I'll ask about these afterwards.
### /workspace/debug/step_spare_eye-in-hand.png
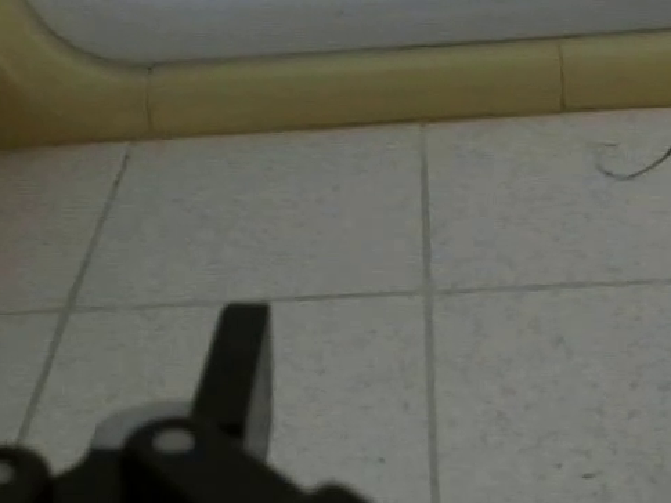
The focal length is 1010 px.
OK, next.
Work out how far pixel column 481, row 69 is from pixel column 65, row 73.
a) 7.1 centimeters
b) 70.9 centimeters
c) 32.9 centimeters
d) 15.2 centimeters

d)

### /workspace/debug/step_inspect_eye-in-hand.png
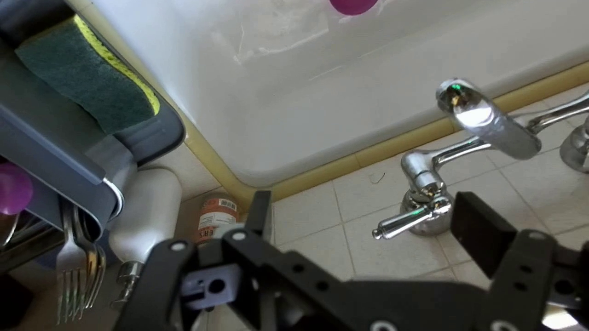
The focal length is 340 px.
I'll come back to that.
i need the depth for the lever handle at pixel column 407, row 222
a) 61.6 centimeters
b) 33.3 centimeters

b)

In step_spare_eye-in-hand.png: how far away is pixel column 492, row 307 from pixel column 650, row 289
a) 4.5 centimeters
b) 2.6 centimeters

a)

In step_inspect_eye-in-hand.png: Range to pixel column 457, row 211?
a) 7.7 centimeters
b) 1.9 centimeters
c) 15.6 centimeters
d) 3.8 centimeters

c)

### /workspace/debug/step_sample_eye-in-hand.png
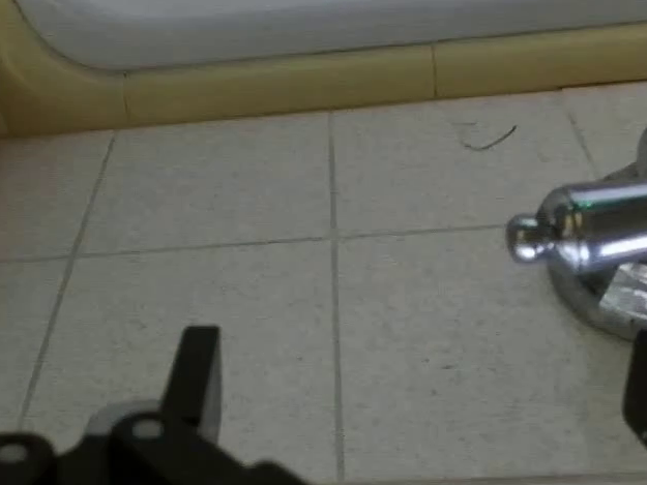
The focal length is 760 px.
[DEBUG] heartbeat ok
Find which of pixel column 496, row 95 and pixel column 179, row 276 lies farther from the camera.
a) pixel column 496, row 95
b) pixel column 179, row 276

a)

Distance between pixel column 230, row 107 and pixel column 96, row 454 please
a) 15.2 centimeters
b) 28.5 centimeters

b)

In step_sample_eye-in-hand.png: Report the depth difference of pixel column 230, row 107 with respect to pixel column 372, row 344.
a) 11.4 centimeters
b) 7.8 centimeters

a)

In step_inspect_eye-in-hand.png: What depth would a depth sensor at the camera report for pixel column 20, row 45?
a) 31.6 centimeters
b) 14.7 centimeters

a)

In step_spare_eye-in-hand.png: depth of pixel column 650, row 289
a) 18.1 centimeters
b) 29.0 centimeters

b)

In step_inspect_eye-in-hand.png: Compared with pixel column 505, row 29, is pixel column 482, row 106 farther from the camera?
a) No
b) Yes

a)

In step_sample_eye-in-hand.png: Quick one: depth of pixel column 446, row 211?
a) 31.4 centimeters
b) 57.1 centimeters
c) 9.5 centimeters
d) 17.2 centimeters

a)

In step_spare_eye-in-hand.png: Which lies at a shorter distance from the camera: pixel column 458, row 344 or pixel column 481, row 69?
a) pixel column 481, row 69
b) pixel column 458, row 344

b)

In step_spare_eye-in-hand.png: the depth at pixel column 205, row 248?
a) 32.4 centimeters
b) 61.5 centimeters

a)

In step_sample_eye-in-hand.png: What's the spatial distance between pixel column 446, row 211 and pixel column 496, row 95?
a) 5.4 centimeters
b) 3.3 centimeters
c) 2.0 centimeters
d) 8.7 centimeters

d)

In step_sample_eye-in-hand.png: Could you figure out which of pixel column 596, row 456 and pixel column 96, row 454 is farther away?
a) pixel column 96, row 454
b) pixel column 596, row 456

b)

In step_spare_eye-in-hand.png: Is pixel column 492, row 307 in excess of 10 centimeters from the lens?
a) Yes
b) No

a)

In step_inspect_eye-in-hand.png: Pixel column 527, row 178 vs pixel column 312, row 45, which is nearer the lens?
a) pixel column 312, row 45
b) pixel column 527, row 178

b)

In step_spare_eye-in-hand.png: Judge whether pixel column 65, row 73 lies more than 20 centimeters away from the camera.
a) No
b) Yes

b)

